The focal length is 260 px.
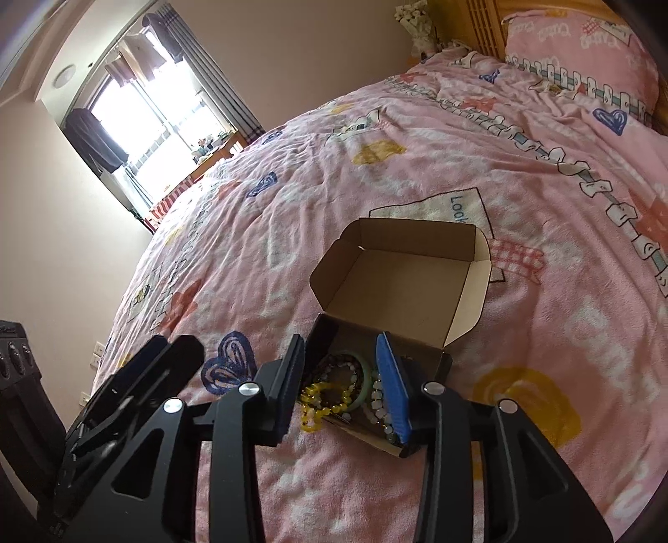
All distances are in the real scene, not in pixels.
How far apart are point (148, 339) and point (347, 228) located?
57.8 cm

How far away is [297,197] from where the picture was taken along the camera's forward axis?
0.554 meters

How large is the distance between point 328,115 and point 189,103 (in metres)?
2.073

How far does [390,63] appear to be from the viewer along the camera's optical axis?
1.279 m

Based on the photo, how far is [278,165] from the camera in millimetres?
761

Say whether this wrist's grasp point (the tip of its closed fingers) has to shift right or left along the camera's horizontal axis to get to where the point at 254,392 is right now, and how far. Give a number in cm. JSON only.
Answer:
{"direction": "left", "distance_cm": 2.8}

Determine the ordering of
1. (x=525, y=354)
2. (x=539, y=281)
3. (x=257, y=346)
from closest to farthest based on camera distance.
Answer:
(x=525, y=354) < (x=539, y=281) < (x=257, y=346)

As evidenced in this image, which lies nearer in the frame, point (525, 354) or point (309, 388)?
point (525, 354)

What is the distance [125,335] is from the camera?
61.0 cm

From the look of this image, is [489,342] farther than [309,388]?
No

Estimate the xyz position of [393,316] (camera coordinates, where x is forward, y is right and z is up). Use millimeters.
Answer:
(245, 55, -39)

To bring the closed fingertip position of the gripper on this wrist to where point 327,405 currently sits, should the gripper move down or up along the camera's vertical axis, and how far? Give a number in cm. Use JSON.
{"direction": "down", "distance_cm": 10.2}

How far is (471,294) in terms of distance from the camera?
0.207 meters

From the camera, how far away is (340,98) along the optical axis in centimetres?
103.3

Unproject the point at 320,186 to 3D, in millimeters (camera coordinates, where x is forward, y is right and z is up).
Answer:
(546, -35, 199)

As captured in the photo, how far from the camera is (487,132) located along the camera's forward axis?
419mm

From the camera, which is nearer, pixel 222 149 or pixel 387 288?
pixel 387 288

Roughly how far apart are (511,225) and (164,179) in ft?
10.670

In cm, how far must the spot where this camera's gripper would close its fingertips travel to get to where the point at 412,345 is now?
12.6

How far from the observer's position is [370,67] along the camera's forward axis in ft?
4.330

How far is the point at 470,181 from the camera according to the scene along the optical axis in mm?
350

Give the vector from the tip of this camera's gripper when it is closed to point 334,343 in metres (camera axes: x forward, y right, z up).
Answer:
(0.172, -0.003, -0.044)

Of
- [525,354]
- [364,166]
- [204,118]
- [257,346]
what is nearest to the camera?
[525,354]

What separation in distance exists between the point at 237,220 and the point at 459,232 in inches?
22.55

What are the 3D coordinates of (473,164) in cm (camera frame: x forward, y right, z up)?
(36.4, 23.3, 19.0)

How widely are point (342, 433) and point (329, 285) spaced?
0.166m

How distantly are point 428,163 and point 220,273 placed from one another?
18.94 inches
